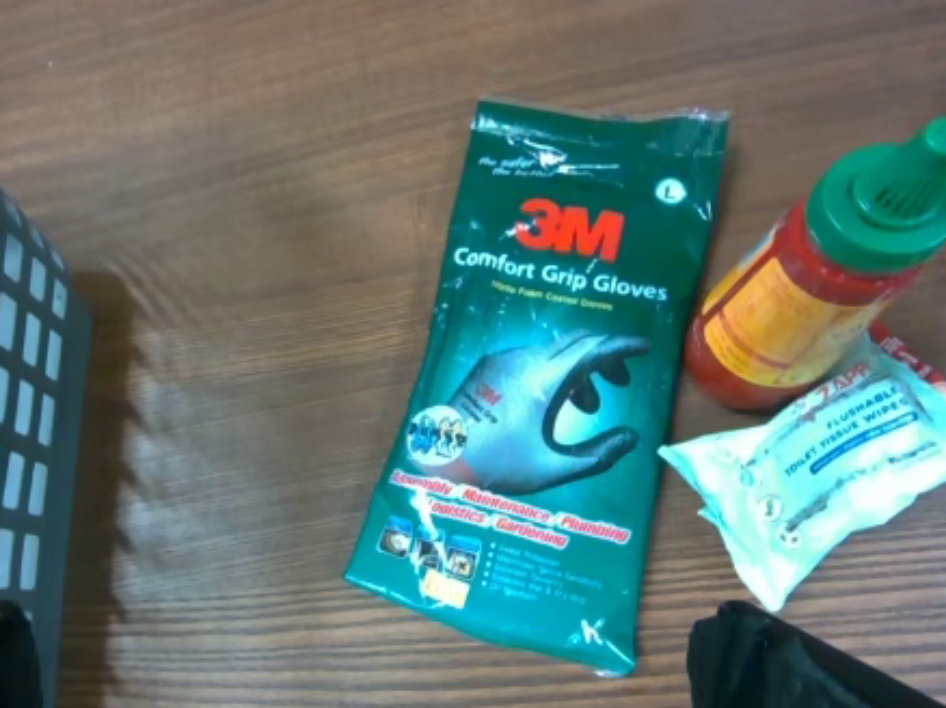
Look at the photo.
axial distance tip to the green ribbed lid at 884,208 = 14 centimeters
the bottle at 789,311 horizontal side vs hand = Right
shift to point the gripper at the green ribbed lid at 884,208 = 16 centimeters right, 3 centimeters up
